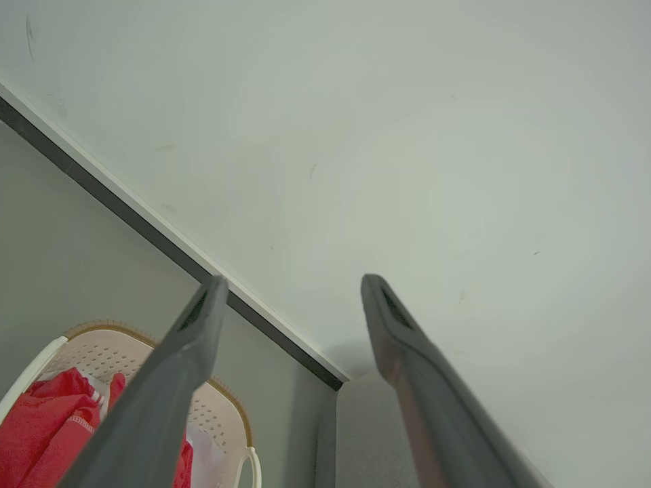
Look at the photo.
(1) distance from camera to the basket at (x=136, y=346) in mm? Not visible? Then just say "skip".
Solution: It's roughly 395 millimeters from the lens.
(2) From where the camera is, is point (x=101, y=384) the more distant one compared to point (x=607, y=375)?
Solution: No
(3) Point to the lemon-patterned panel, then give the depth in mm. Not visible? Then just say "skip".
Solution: skip
